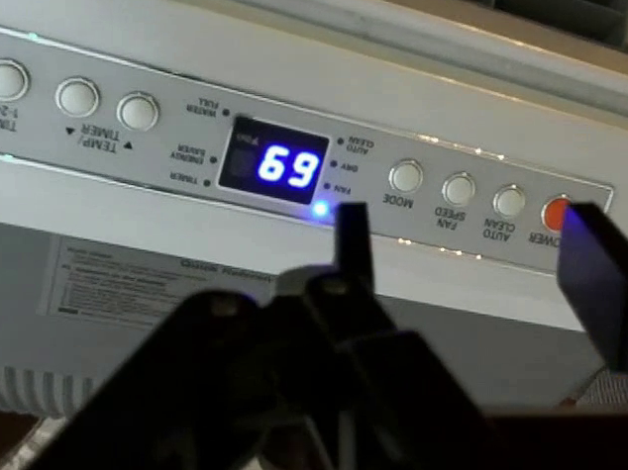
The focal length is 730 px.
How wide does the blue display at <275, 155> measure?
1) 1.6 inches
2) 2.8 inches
1) 1.6 inches
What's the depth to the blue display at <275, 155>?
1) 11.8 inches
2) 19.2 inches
1) 11.8 inches
